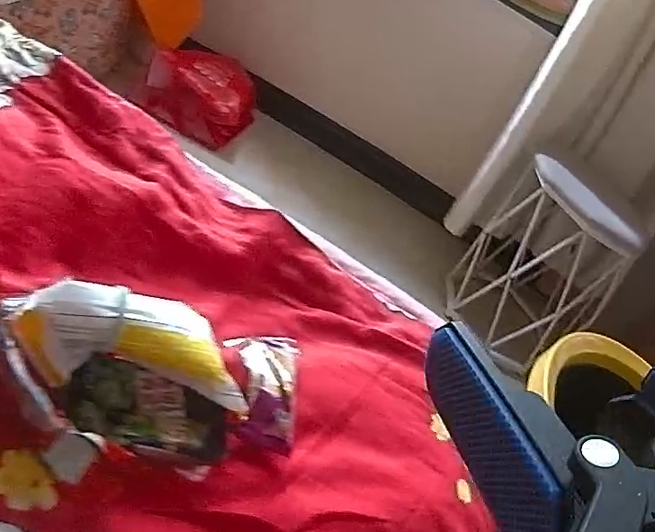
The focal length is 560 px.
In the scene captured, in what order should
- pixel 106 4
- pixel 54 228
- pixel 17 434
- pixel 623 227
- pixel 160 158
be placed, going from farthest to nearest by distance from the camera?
pixel 106 4
pixel 623 227
pixel 160 158
pixel 54 228
pixel 17 434

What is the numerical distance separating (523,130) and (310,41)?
0.666m

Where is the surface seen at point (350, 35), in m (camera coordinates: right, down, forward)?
(0.082, -0.620, 1.431)

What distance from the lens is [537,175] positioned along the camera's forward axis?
3.706 ft

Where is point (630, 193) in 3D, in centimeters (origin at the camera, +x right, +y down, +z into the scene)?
(79.6, -15.2, 127.8)

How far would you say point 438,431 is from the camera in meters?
0.329

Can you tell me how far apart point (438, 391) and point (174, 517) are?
15.5cm

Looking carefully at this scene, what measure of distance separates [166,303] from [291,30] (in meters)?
1.411

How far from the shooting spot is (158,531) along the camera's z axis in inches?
8.22

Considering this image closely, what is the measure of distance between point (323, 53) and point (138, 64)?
52.5 centimetres

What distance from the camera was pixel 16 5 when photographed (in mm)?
1027

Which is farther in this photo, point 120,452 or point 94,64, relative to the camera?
point 94,64

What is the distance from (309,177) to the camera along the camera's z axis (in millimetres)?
1485

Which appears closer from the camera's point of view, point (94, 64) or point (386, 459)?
point (386, 459)

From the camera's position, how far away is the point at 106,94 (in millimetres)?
387

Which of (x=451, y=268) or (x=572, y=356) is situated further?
(x=451, y=268)

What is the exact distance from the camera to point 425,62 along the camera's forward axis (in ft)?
4.600

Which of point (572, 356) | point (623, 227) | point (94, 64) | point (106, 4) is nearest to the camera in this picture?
point (572, 356)

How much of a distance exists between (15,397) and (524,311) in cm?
142.7

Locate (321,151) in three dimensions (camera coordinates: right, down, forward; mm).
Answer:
(-14, -334, 1617)

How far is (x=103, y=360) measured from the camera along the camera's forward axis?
0.781 ft

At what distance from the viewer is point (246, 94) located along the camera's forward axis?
1.474m

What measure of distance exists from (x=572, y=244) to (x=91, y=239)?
135.4 cm
